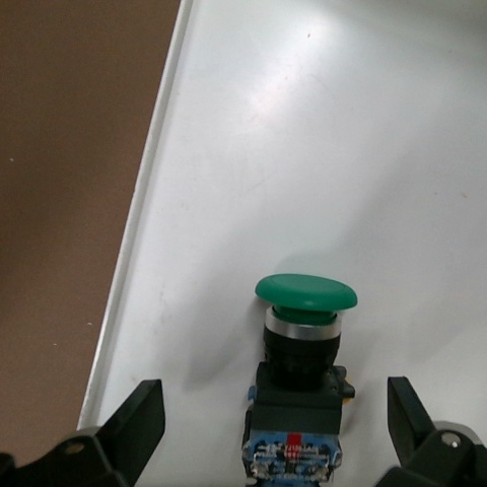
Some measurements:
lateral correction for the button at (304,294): right
